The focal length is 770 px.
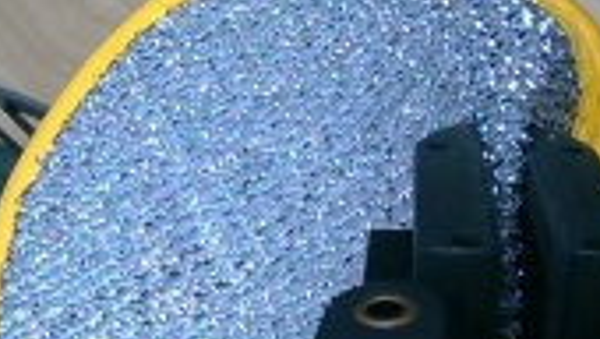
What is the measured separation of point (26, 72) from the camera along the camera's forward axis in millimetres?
397

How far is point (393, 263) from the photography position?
0.092 m

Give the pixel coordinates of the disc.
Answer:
[273, 181]

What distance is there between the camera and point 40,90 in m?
0.389

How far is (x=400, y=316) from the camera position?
7.2cm
